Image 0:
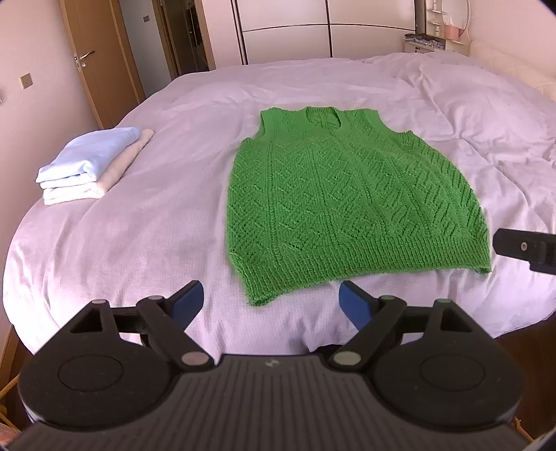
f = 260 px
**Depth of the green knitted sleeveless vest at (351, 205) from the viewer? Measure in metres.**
0.329 meters

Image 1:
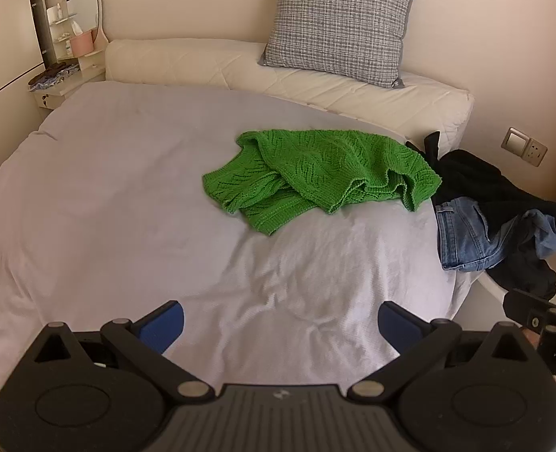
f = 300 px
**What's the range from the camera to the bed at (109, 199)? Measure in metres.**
0.585 meters

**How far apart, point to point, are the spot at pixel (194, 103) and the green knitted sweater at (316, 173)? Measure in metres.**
0.466 meters

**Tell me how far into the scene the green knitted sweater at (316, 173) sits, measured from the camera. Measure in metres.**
0.591 meters

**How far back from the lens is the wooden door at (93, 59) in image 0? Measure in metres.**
1.310 meters

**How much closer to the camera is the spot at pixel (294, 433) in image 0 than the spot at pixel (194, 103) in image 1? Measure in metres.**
0.767 meters

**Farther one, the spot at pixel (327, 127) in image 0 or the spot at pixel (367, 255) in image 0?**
the spot at pixel (327, 127) in image 0

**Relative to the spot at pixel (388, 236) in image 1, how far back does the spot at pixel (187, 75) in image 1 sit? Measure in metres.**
0.375 meters

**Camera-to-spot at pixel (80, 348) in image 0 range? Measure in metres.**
0.052 meters

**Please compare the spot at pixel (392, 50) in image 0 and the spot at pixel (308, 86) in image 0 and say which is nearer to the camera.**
the spot at pixel (308, 86) in image 0

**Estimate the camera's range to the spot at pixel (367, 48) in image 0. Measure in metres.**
1.805 meters

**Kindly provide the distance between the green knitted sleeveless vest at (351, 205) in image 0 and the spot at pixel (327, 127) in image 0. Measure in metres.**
0.328 meters

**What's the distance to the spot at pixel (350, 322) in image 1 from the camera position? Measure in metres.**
0.476 meters

